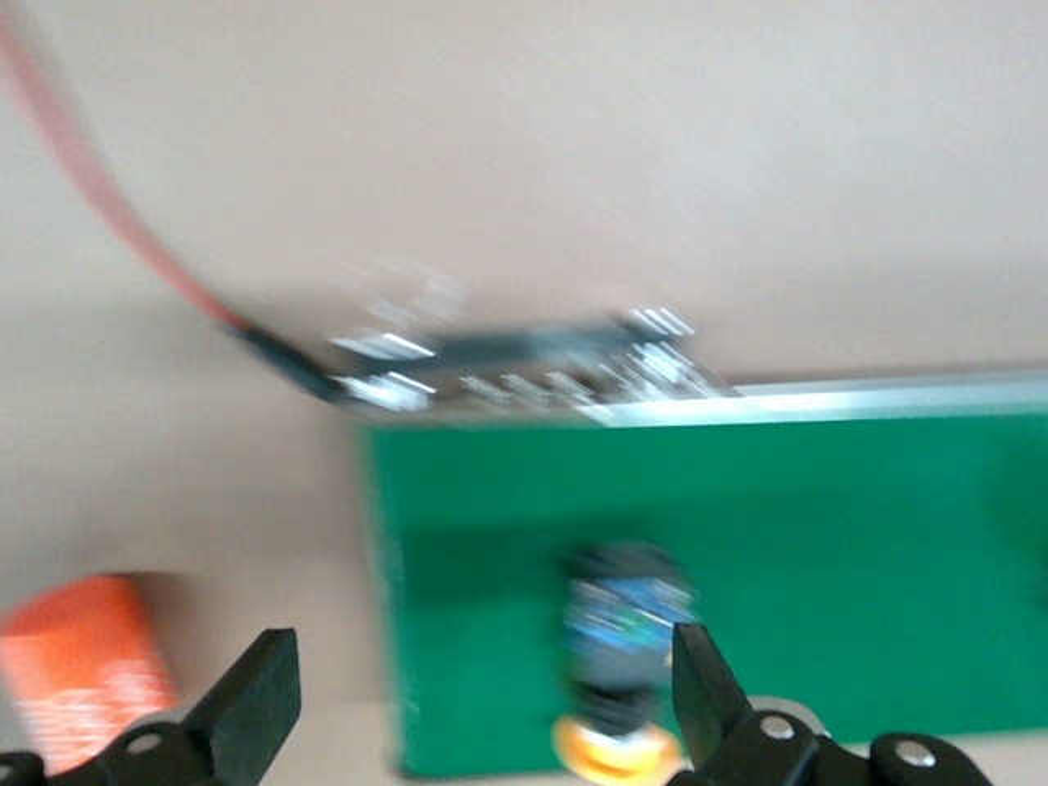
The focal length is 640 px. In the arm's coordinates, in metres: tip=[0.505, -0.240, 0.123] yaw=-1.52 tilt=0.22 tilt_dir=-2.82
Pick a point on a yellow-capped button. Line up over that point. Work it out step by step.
Yellow-capped button: at (621, 678)
Where the gripper would land: (489, 523)
Error right in the image ≈ 0.046 m
Error up in the image ≈ -0.060 m
Image right, in the arm's axes = (cos(yaw), sin(yaw)) = (cos(-1.52), sin(-1.52)) = (0.051, -0.999)
Image up, in the arm's axes = (-sin(yaw), cos(yaw)) = (0.999, 0.051)
Move = error right × image right + error up × image up = 0.046 × (0.051, -0.999) + (-0.060) × (0.999, 0.051) = (-0.058, -0.049) m
Target = tip + move = (0.505, -0.240) + (-0.058, -0.049) = (0.447, -0.289) m
Length of the move = √((-0.058)² + (-0.049)²) = 0.076 m
Already lined up (within 0.02 m)? 0.076 ≥ 0.02, so no
